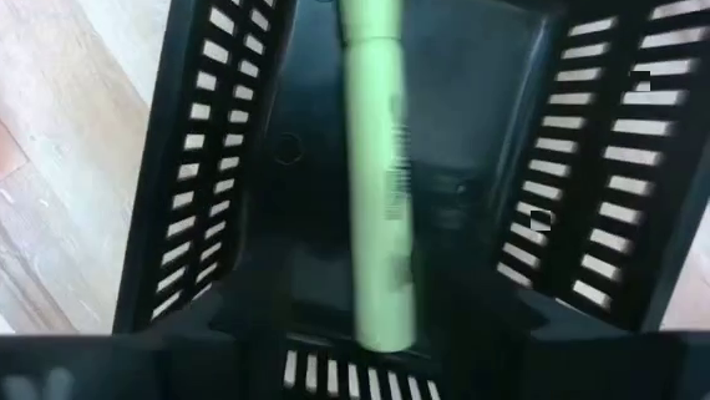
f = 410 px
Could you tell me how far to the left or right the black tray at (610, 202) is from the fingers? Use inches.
2.5 inches to the right
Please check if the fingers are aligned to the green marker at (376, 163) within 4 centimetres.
yes
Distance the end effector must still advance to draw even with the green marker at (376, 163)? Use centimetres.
around 2.2 centimetres
